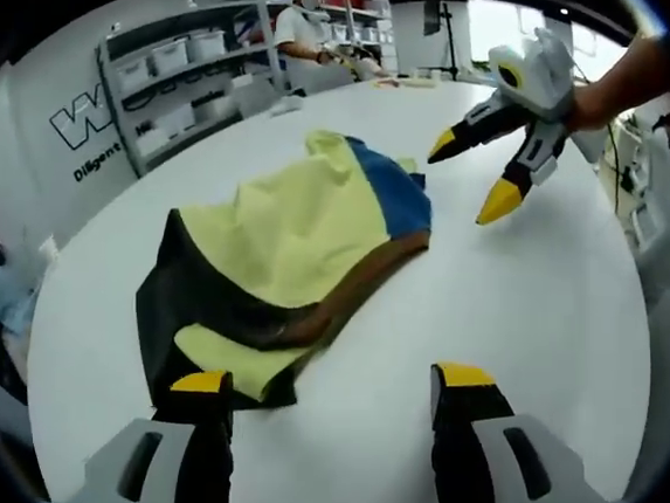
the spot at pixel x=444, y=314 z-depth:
15.6cm
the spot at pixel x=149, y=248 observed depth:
28.2cm
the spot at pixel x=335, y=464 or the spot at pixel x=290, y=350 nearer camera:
the spot at pixel x=335, y=464
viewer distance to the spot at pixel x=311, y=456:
10.2cm
